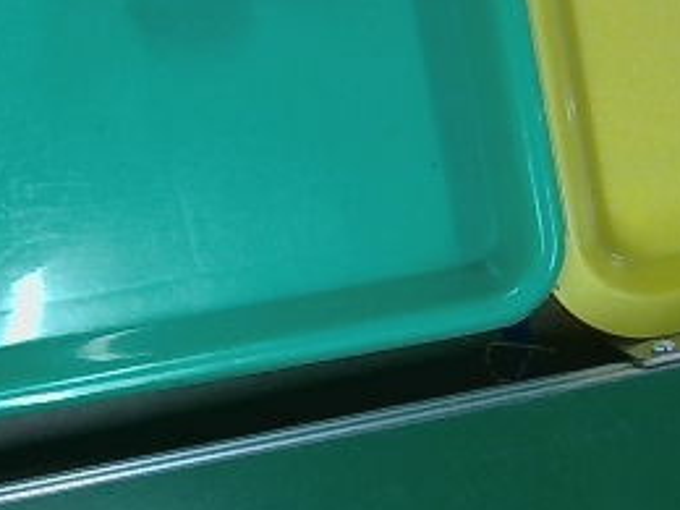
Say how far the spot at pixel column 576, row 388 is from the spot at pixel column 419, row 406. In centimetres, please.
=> 4.9 cm
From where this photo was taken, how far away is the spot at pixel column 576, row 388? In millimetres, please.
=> 359 mm
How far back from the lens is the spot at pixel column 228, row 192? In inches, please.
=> 16.7 in
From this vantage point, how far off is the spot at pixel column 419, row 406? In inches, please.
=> 14.7 in
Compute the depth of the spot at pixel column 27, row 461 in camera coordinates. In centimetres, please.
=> 44.1 cm
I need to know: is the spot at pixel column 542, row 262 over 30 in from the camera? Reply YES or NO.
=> NO
